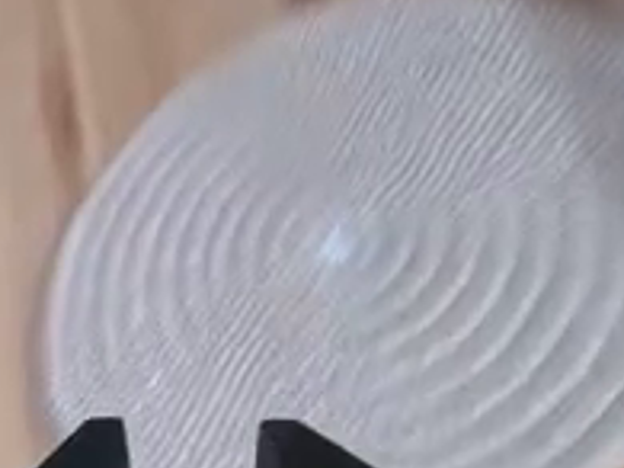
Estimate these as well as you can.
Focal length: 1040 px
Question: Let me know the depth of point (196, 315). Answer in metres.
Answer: 0.309 metres

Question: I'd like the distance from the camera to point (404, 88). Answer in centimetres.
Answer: 33.5 centimetres

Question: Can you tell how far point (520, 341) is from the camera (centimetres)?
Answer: 27.0 centimetres

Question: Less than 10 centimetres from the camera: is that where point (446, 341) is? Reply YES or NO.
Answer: NO

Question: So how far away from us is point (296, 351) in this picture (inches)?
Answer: 11.4 inches

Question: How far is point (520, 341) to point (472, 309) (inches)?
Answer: 0.6 inches

